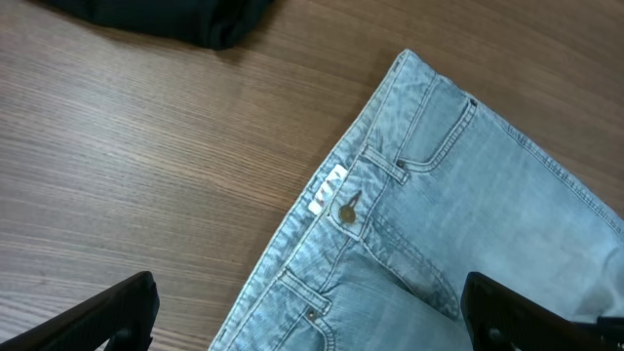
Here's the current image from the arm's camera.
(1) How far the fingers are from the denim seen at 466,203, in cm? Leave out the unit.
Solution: 28.8
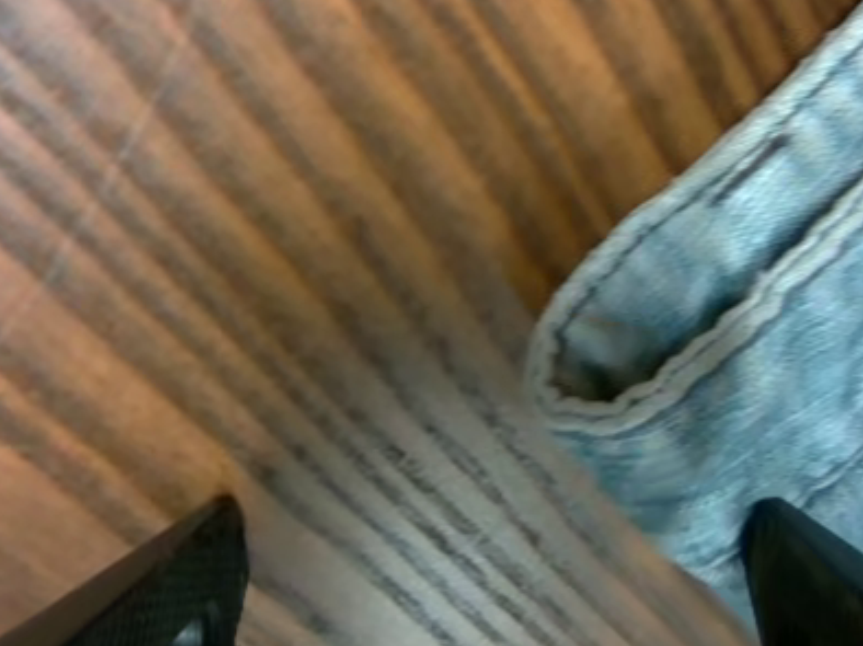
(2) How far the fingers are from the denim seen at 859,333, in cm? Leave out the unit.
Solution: 5.3
